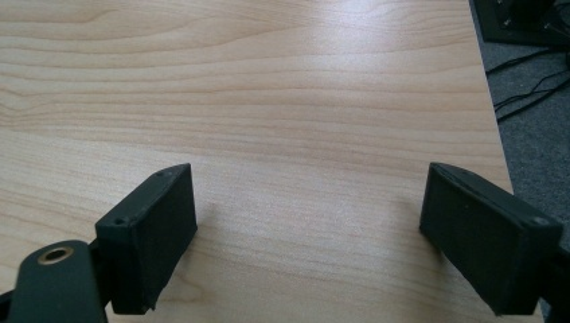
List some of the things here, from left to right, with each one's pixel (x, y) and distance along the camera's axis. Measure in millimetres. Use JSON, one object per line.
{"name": "black metal base", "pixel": [496, 23], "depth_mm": 1247}
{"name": "black cable", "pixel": [514, 62], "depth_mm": 1161}
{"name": "black cable", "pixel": [518, 97], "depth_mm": 1076}

